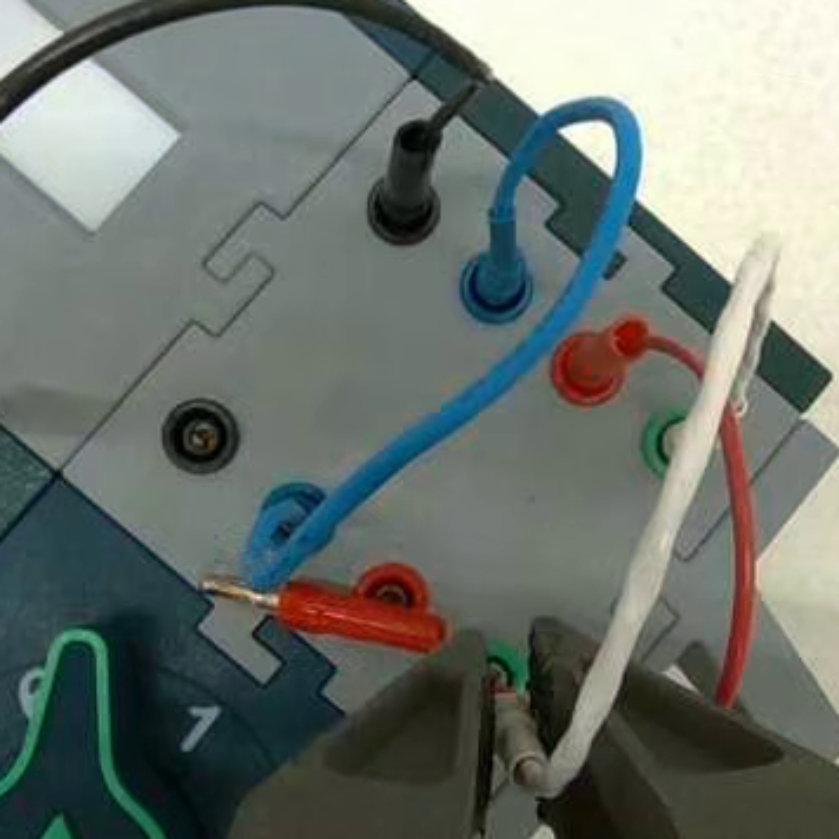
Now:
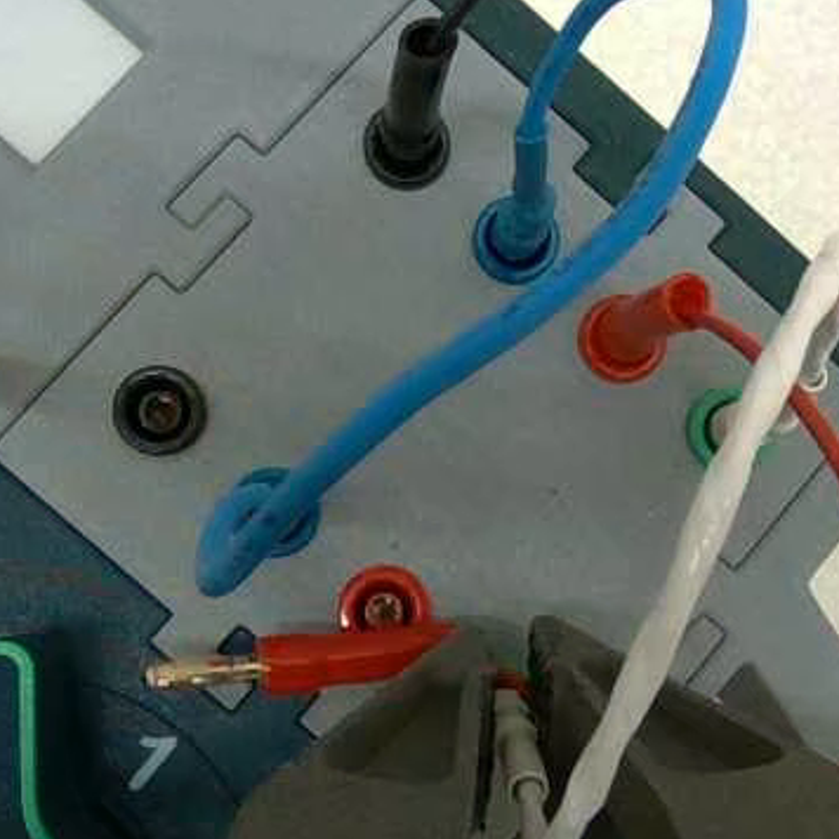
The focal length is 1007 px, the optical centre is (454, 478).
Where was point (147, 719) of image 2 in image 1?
[195, 693]
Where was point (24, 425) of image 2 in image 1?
[88, 450]
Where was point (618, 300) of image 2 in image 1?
[584, 336]
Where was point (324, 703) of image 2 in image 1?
[342, 677]
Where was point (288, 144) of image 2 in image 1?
[303, 210]
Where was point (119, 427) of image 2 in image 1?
[167, 451]
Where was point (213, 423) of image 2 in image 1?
[245, 445]
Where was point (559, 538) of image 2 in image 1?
[536, 538]
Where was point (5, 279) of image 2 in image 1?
[71, 329]
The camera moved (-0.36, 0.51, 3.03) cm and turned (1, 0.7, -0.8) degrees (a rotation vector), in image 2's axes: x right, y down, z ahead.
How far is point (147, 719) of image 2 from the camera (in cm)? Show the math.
In image 1: (195, 693)
Lens distortion: small
With the camera's turn undone = (195, 693) rotated by (-1, -0.7, 0.8) degrees = (178, 708)
Shift in x = 178 - 147 = 31 px
Pixels from centre = 178 - 454 = -276 px
Depth = (focal length * move right - pixels from centre * move ahead) / shift = (1007 * (-0.36) - (-276) * 3.03) / 31 = (-362.52 - (-836.28)) / 31 = 473.76 / 31 = 15.3 cm
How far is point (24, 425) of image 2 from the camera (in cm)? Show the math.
In image 1: (88, 450)
Lens distortion: small
With the camera's turn undone = (88, 450) rotated by (-1, -0.7, 0.8) degrees = (74, 462)
Shift in x = 74 - 24 = 50 px
Pixels from centre = 74 - 454 = -380 px
Depth = (focal length * move right - pixels from centre * move ahead) / shift = (1007 * (-0.36) - (-380) * 3.03) / 50 = (-362.52 - (-1151.4)) / 50 = 788.88 / 50 = 15.8 cm
